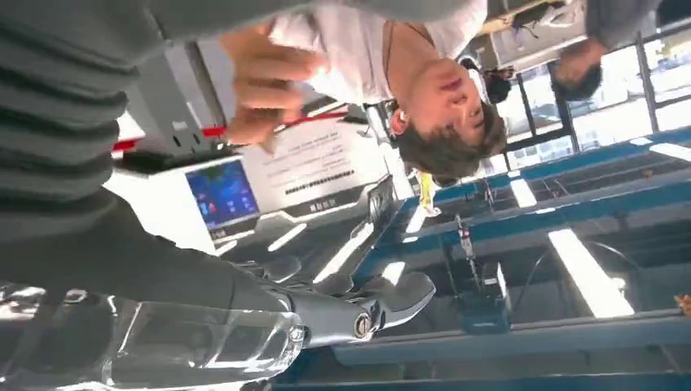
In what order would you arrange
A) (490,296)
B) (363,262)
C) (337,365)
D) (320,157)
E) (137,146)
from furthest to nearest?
1. (320,157)
2. (363,262)
3. (337,365)
4. (490,296)
5. (137,146)

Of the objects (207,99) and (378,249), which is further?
(378,249)

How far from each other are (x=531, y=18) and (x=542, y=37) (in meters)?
0.247

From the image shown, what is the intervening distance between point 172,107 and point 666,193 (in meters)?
4.024

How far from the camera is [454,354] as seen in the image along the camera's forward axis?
2.258 meters

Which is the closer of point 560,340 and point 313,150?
point 560,340

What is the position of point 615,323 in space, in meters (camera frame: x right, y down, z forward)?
(1.453, 0.679, 1.882)

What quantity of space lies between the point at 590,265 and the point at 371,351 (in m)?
1.685

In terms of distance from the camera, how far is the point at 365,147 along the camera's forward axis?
6174mm

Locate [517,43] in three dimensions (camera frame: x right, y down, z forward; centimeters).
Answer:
(113.5, -102.9, 232.5)

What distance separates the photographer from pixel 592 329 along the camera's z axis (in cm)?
192.0

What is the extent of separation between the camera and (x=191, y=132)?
4.820ft

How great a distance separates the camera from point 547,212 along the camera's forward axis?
3.580m

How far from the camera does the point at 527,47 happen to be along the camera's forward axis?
7.639 feet

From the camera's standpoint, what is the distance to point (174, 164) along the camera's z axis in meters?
1.271

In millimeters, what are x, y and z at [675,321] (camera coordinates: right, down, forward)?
(1660, 623, 1766)

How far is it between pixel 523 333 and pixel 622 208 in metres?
2.200

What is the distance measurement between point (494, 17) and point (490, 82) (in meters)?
0.452

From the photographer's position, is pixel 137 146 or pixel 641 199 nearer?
pixel 137 146

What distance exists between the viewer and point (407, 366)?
2.438 meters

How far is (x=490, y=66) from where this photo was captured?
2382 millimetres

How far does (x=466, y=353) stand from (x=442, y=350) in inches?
5.81

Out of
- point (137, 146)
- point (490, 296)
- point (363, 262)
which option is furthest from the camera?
point (363, 262)
